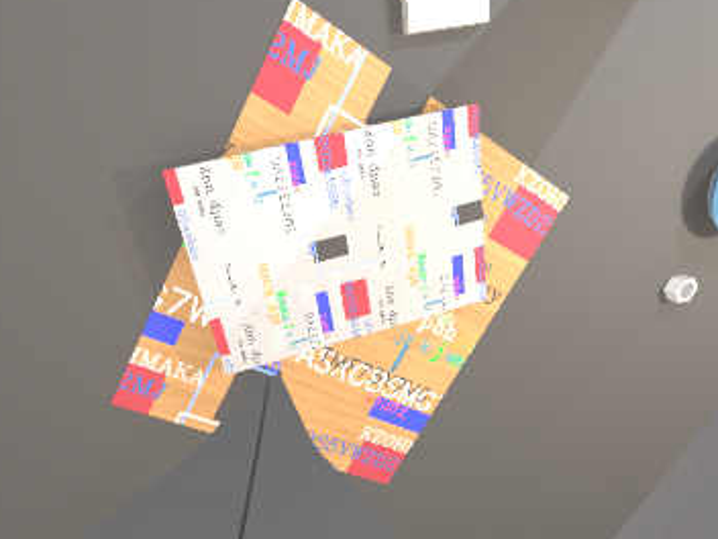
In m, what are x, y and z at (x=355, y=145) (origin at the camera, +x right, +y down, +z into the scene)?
(-0.005, -0.090, 0.340)

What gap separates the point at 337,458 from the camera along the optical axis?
43.5 cm

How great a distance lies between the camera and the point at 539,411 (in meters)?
0.511

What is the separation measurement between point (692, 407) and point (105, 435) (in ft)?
2.262

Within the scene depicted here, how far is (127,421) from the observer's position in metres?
0.352

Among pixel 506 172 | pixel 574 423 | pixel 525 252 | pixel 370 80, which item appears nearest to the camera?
pixel 370 80

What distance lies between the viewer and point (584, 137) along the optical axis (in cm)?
43.4

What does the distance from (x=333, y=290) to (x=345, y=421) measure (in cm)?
14.8

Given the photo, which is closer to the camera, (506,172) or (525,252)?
(506,172)

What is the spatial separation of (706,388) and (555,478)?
0.738 feet

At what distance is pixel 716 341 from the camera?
0.575 m

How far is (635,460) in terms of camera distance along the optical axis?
593 mm

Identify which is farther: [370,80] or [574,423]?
[574,423]

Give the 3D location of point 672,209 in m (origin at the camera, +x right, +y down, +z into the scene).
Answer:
(0.312, -0.057, 0.492)

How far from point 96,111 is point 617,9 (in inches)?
16.44

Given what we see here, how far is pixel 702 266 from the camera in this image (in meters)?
0.530

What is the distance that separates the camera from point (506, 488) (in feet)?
1.739
